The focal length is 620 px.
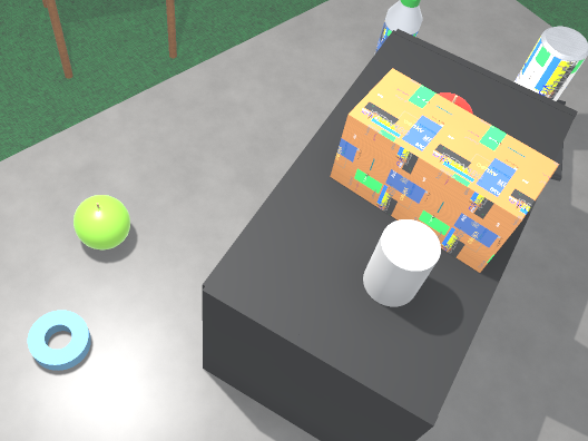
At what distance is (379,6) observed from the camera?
116.6 centimetres

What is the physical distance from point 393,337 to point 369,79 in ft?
1.075

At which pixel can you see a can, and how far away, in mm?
(554, 61), 870 mm

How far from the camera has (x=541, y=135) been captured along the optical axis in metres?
0.738

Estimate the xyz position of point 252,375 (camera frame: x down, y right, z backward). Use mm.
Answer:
(171, -46, -677)

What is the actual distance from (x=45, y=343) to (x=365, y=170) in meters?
0.426

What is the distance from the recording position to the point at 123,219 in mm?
791

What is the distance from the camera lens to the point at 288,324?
567mm

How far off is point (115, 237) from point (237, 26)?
1837 mm

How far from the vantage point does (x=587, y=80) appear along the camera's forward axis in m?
1.122

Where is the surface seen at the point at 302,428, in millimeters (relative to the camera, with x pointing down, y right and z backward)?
(244, 10, -720)

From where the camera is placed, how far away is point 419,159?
572mm

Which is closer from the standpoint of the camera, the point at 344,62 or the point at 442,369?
the point at 442,369

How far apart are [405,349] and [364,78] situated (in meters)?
0.340

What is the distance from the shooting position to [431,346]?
573 mm

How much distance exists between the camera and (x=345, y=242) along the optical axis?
0.625 meters

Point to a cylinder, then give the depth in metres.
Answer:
[401,262], 0.536 metres

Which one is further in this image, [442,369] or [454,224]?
[454,224]

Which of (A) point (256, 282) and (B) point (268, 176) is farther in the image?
(B) point (268, 176)
